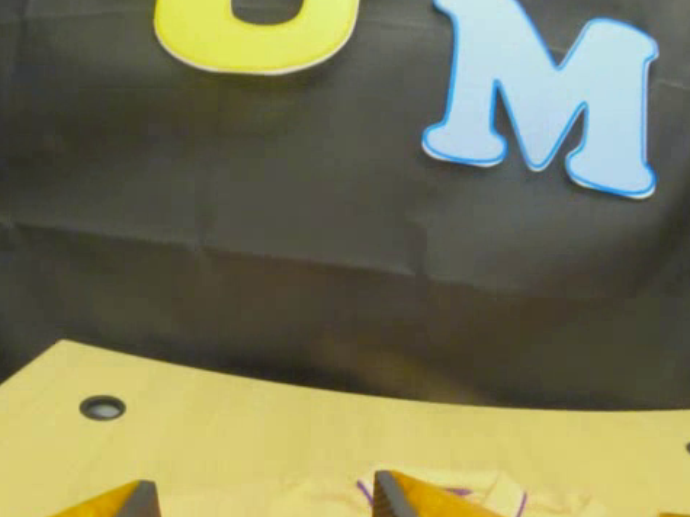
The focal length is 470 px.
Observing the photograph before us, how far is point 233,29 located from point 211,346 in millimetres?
529

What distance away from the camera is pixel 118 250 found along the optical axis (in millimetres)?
619

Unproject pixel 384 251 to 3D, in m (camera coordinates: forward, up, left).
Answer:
(0.640, 0.010, -0.055)

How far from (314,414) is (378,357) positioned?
0.159 meters

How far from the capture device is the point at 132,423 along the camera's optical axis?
1.458ft

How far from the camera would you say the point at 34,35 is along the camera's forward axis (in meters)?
0.548

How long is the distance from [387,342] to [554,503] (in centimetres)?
34.9

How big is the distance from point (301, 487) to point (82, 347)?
40.2cm

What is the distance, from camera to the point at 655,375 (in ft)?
2.167

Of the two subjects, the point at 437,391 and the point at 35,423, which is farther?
the point at 437,391

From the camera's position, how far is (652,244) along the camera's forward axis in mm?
615

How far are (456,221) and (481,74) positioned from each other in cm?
24.1

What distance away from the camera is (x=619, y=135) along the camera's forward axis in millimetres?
595

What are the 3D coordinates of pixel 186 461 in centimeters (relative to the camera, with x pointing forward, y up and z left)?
(40.3, -23.1, 15.1)

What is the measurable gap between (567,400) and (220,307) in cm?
58.3

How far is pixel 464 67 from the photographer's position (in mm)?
594

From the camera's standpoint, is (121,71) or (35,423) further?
(121,71)

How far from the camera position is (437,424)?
549 millimetres

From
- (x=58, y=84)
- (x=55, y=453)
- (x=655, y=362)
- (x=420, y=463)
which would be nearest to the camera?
(x=55, y=453)

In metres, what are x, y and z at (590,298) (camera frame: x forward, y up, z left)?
(0.646, -0.065, -0.383)

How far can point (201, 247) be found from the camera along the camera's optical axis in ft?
2.056

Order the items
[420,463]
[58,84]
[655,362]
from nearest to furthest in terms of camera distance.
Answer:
[420,463] → [58,84] → [655,362]
